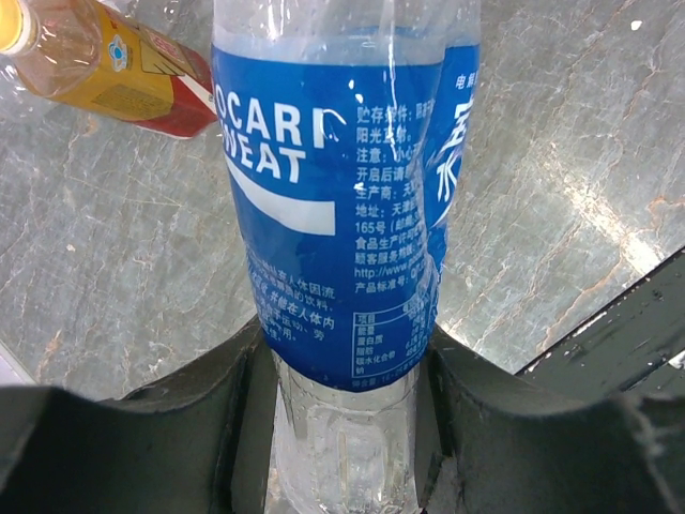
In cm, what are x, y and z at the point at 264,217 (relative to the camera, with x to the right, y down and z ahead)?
(-1.7, -0.8, 8.6)

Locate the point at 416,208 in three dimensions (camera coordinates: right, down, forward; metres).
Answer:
(0.014, -0.010, 0.084)

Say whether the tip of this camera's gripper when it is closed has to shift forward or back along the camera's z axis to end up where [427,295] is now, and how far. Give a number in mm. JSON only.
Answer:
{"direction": "back", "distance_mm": 49}

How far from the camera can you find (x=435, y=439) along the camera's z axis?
0.098m

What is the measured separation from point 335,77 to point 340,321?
5.0cm

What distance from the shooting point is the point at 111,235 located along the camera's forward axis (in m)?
0.416

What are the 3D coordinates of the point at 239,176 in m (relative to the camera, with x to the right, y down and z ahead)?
(-0.023, -0.017, 0.086)

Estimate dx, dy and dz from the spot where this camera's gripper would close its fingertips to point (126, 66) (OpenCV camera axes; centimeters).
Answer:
(-13.6, -13.8, 10.8)

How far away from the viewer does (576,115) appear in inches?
12.59

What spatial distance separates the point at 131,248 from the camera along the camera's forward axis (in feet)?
1.358

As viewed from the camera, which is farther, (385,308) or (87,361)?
(87,361)

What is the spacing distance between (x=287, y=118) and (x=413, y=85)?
0.072ft

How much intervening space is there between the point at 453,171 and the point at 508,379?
0.046 m

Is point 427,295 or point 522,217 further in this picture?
point 522,217

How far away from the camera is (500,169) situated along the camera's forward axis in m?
0.336

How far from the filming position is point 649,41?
30.4cm

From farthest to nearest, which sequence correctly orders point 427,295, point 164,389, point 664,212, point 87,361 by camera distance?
point 87,361 → point 664,212 → point 427,295 → point 164,389

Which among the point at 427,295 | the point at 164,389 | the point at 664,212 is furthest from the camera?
the point at 664,212

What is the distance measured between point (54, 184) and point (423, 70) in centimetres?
47.1

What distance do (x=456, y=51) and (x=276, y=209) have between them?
0.147 feet

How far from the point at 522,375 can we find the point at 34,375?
1.677ft

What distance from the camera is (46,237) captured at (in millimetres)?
432

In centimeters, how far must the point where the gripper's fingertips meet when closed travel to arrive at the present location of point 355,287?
6.3

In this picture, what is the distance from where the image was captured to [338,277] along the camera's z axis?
8.6cm

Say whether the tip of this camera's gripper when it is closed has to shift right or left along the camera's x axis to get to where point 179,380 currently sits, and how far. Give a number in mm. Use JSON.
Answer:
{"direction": "left", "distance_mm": 31}

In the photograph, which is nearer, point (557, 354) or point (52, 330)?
point (557, 354)

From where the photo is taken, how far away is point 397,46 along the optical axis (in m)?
0.066
